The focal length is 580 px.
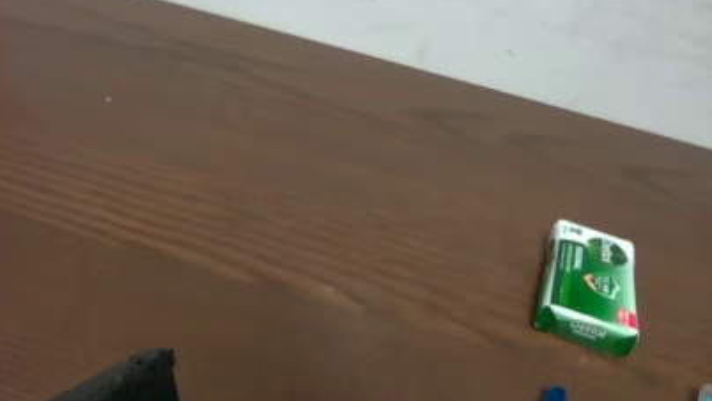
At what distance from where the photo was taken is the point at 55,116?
438 mm

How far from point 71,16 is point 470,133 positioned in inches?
15.23

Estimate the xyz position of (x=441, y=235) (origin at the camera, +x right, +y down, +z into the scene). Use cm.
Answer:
(6.0, 2.4, 39.3)

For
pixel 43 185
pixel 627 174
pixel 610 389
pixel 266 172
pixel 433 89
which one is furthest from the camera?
pixel 433 89

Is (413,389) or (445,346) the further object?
(445,346)

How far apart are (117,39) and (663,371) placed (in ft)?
1.698

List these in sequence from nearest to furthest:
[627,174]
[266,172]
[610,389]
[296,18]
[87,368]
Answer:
[87,368] < [610,389] < [266,172] < [627,174] < [296,18]

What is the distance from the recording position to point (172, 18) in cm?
60.7

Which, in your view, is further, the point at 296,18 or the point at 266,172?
the point at 296,18

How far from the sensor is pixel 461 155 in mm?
481

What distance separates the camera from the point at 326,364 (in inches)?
11.75

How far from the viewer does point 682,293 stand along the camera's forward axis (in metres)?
0.379

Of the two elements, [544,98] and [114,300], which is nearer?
[114,300]

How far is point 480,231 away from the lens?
401 mm

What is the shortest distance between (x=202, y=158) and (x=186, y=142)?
0.076ft

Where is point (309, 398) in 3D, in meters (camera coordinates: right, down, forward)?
(-0.021, 0.093, 0.282)

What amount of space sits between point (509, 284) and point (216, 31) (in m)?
0.404

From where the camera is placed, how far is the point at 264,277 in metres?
0.340

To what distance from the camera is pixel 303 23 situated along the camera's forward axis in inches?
24.32

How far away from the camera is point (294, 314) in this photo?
32.1 centimetres

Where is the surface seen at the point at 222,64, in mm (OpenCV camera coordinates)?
(-120, -125, 545)

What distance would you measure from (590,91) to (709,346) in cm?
31.4

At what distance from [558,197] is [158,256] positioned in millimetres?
297
